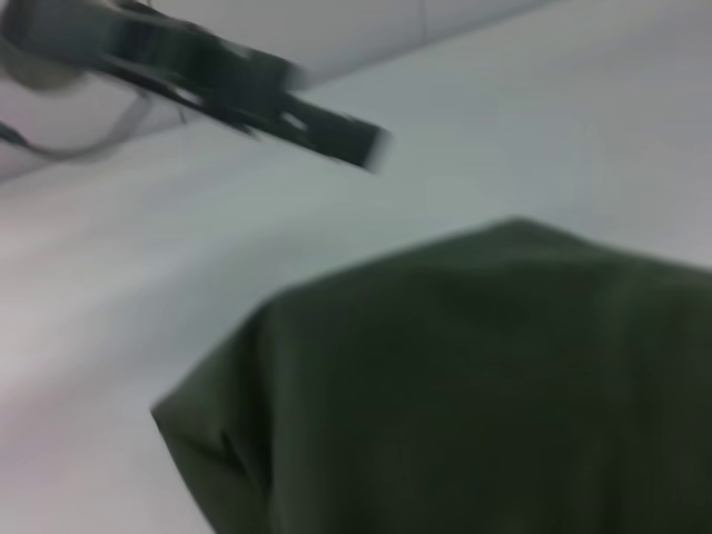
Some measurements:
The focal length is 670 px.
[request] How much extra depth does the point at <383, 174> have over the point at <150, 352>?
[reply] Approximately 17.2 cm
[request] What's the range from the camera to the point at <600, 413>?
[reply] Approximately 27.0 cm
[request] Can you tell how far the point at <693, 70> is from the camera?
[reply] Approximately 64.6 cm
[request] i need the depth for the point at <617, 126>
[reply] Approximately 55.0 cm
